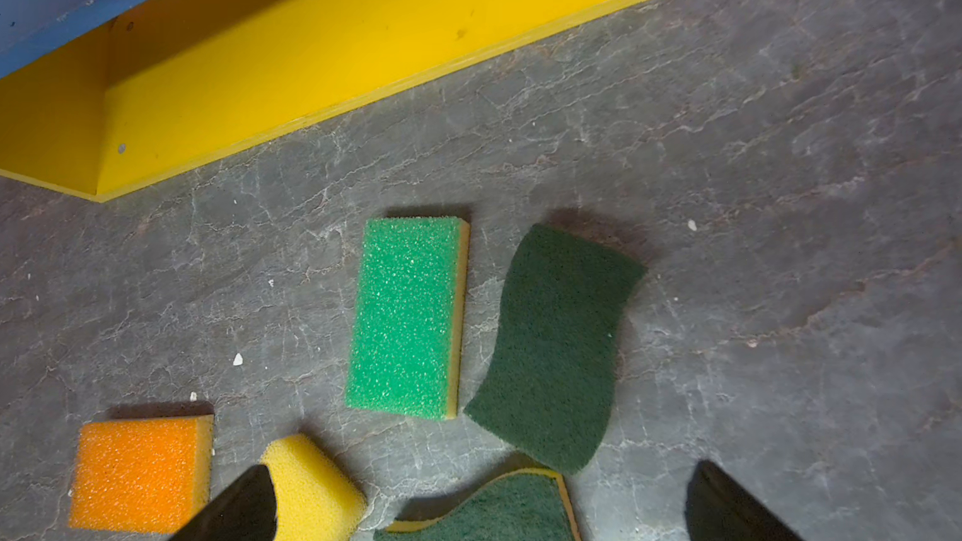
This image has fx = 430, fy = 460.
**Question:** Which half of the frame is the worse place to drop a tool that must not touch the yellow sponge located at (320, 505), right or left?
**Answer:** Left

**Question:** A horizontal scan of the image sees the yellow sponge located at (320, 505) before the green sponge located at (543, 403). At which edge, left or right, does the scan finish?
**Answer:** Right

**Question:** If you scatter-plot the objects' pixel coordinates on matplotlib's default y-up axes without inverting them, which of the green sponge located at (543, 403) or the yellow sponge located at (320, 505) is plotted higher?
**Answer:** The yellow sponge

